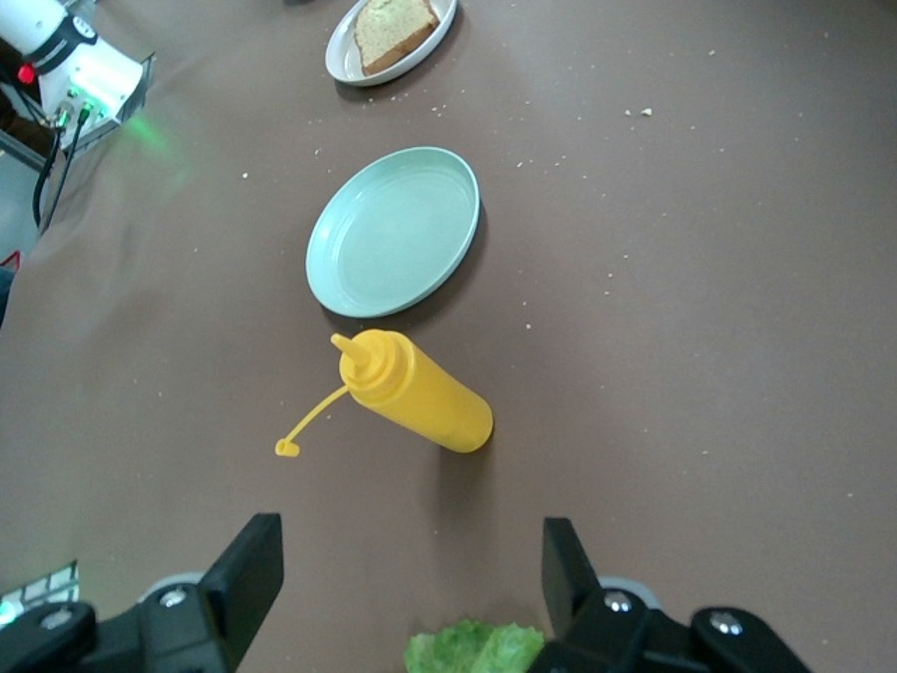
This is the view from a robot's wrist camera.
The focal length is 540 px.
Query: Is the plate at (397, 227) close enough for the gripper's fingertips, given they can travel 210 millimetres at most? Answer yes or no.
Result: no
Query: As the picture shows it, must the bottle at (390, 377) be moved right or left so that it lines up with the unmoving gripper?
Result: right
Query: Relative to the bottle, is the plate at (397, 227) closer to or farther from the camera?
Result: farther
Query: In the image, should the plate at (397, 227) move up or down to reach the bottle?
Result: down
